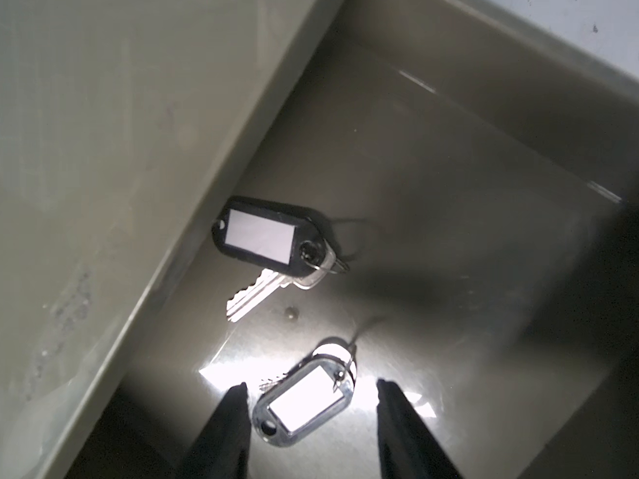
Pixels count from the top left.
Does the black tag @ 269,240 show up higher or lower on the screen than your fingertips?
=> higher
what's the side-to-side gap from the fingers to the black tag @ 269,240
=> 1.5 cm to the left
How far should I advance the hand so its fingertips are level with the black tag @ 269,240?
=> about 4.7 cm
